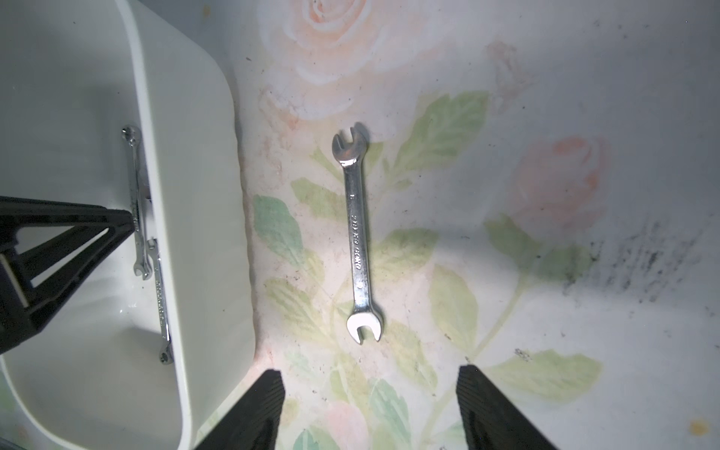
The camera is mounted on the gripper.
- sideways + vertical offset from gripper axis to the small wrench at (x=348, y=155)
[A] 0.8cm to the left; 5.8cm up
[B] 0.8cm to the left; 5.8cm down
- A
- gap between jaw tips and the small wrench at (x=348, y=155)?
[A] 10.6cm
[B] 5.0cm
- A
